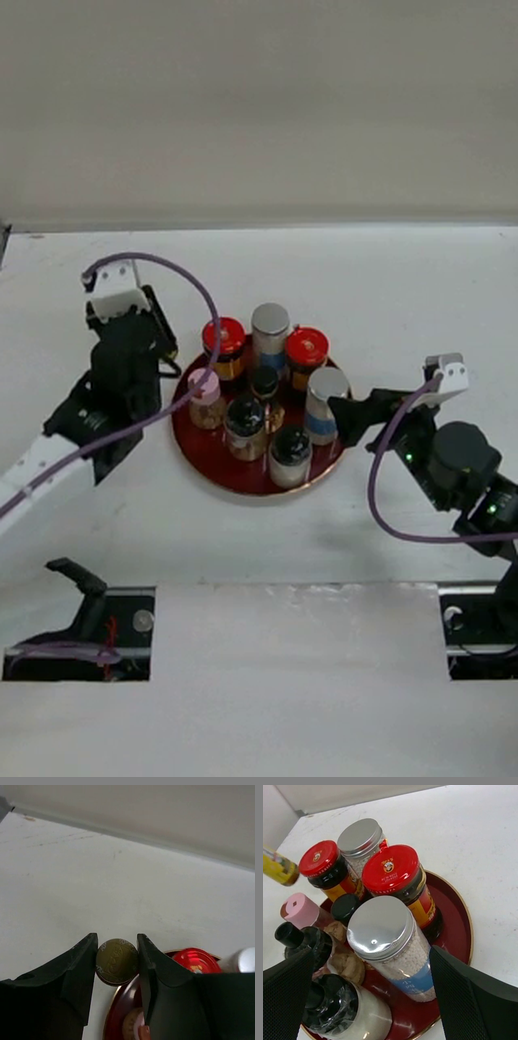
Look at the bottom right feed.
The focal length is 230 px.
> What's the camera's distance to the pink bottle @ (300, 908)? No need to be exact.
33 cm
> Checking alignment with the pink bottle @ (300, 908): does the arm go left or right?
Left
